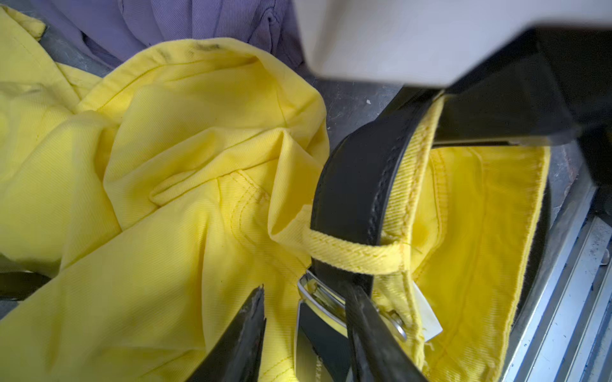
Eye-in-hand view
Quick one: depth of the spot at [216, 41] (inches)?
7 inches
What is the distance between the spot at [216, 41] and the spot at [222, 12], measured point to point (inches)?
1 inch
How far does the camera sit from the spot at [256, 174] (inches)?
7 inches
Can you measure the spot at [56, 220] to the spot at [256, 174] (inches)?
6 inches
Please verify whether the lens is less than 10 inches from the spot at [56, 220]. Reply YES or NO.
YES
